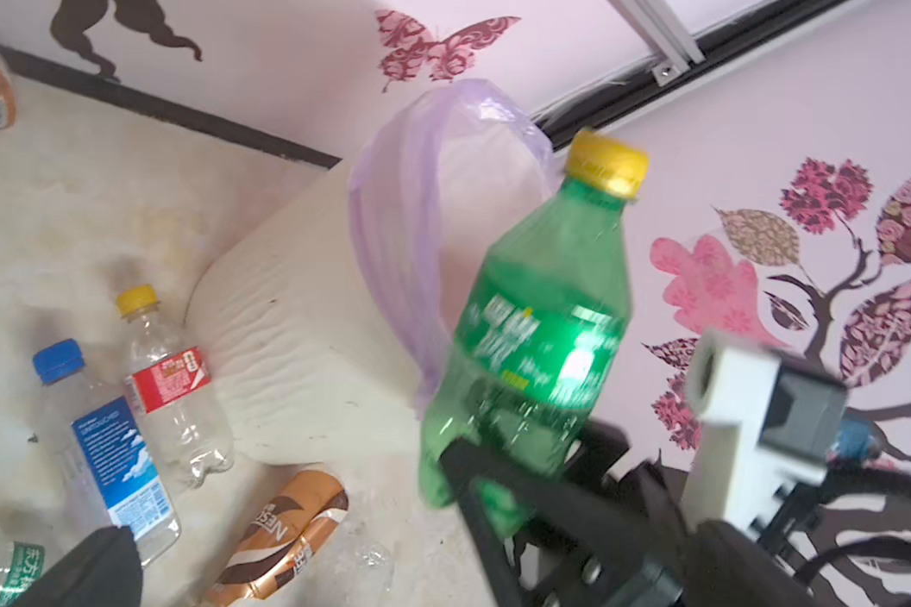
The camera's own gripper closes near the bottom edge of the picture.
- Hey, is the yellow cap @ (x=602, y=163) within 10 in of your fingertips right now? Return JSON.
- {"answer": true}
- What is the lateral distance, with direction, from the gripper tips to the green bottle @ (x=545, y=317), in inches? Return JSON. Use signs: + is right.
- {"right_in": 2.1}
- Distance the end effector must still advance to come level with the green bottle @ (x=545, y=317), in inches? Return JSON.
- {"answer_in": 4.5}
